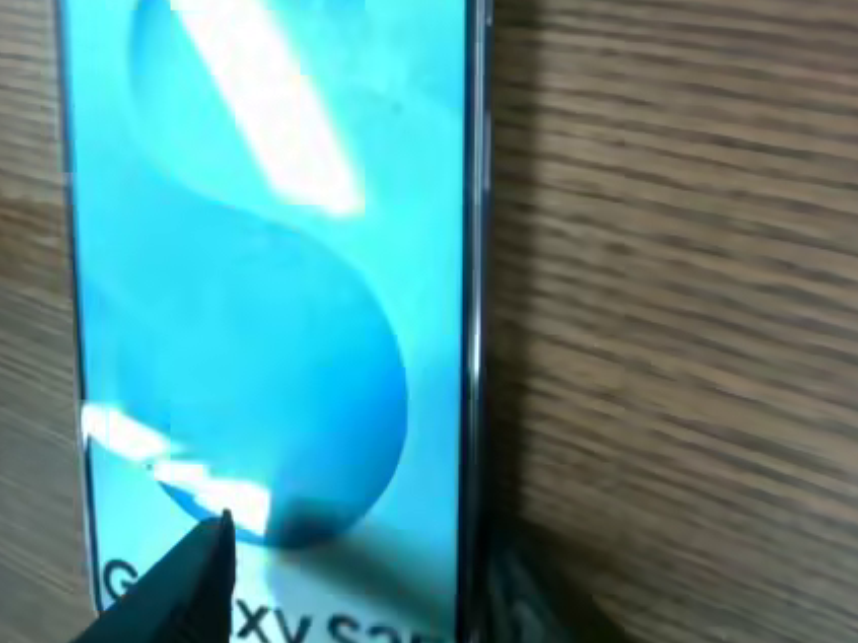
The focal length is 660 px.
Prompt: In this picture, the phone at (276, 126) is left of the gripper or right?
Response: Left

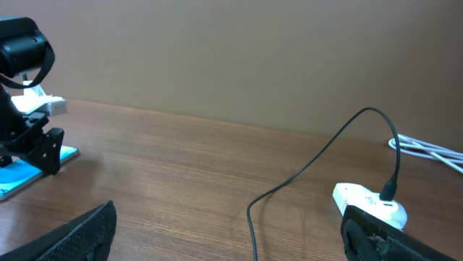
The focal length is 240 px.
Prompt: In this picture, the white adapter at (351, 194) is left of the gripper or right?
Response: Right

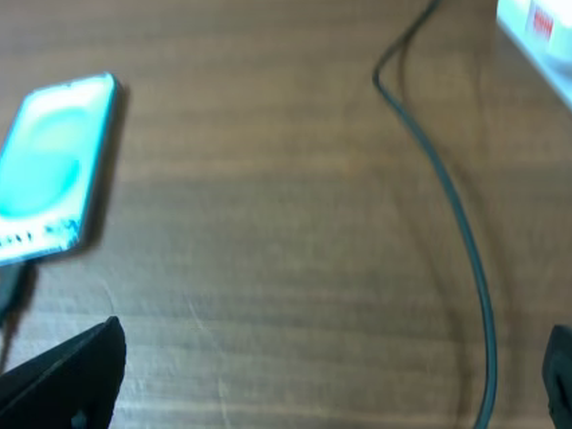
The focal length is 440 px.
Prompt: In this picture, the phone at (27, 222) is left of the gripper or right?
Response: Left

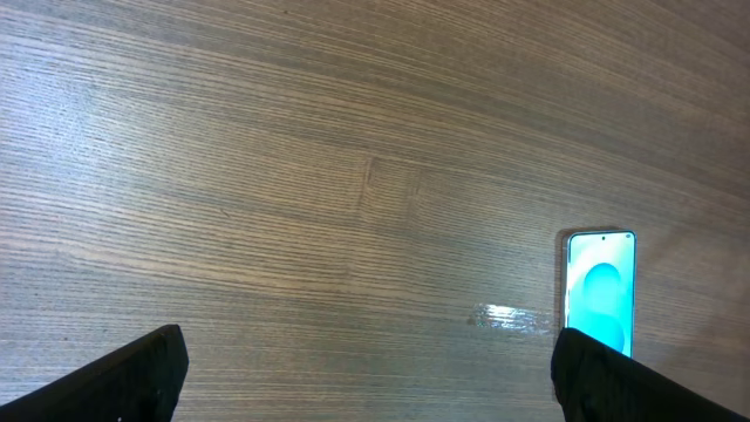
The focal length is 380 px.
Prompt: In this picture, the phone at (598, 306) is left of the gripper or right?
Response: Right

